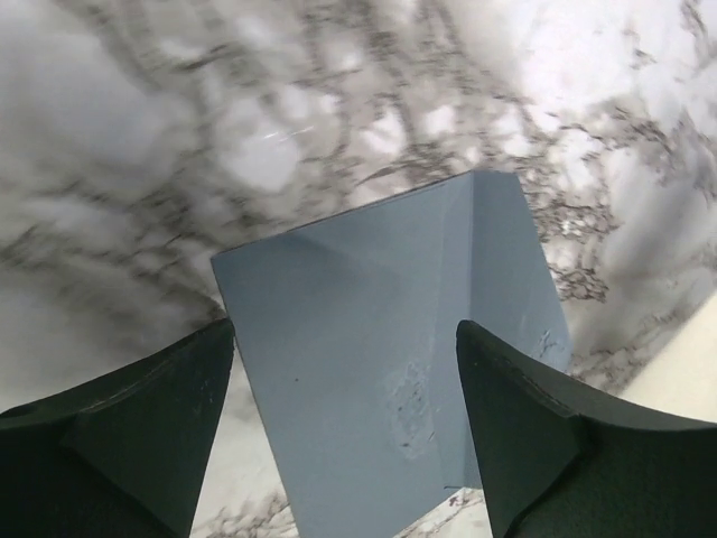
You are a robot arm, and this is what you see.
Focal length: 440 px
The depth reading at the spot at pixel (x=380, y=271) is 0.18 m.
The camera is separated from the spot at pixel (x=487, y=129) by 0.18 m.
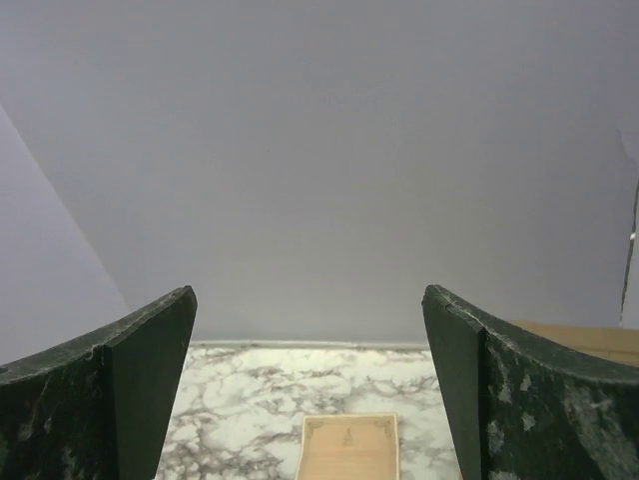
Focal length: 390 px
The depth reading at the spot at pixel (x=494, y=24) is 0.57 m.
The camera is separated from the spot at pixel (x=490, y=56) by 0.59 m.
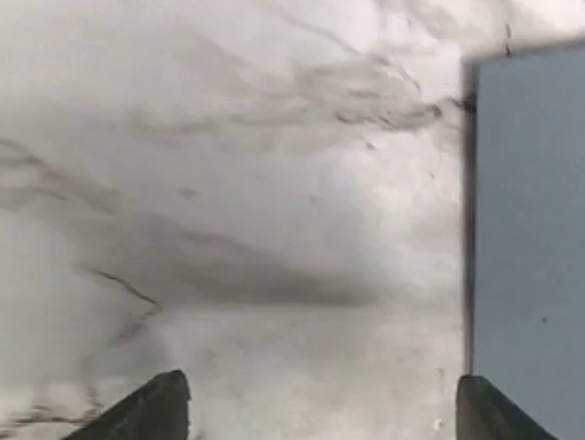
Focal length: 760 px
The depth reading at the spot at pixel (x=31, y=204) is 0.14 m.
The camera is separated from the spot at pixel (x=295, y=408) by 0.17 m.
